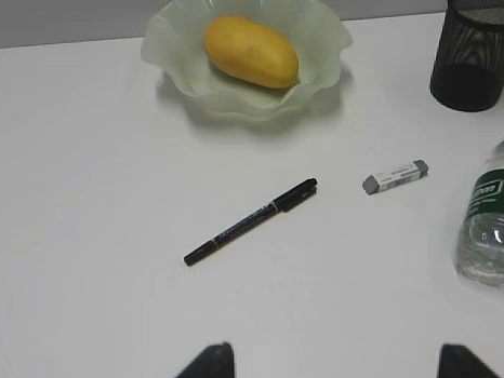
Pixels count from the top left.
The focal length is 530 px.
The actual length of the mango is close to 0.11 m.
The span of the mango from edge to edge is 0.06 m.
In this photo, of the black pen at pixel (282, 204) and the mango, the one closer to the camera is the black pen.
